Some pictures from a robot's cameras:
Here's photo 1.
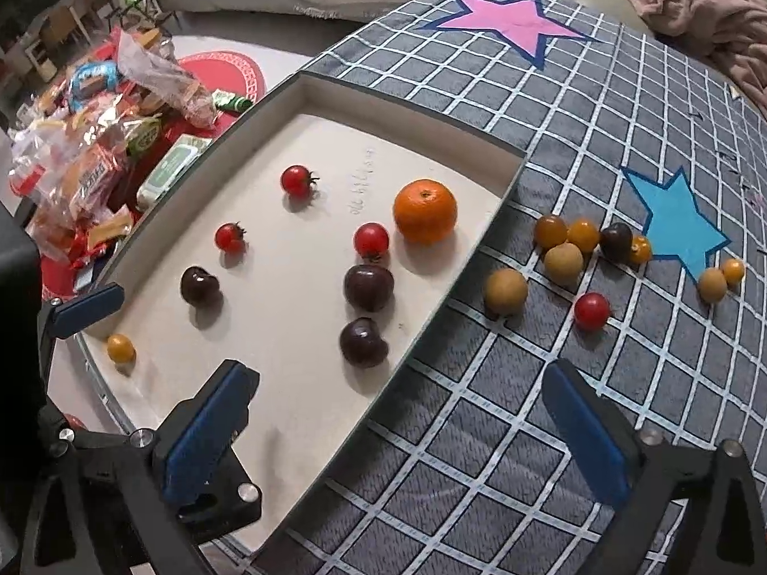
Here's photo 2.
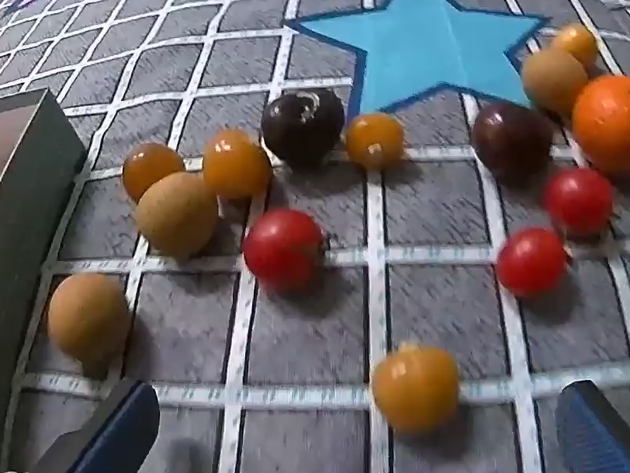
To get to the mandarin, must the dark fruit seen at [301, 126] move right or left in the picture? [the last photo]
Right.
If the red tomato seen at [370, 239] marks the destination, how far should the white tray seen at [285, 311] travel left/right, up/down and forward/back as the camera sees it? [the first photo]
Right: 2.1 inches / up: 1.7 inches / back: 0.1 inches.
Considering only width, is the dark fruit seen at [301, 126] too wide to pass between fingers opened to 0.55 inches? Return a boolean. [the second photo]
True
